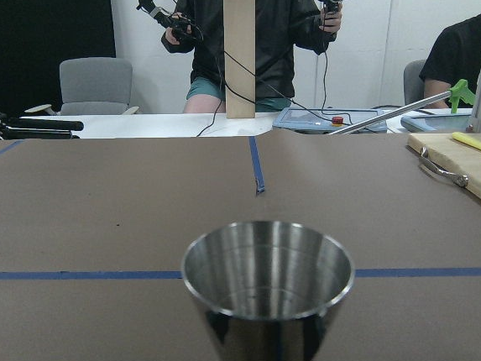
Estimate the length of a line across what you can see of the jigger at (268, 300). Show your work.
Real size ≈ 4.2 cm
Edges: (194, 300), (341, 300)
Size in pixels = 341 - 194 = 147 px
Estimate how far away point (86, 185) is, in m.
0.483
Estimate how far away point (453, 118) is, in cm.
105.4
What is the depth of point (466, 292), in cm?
27.5
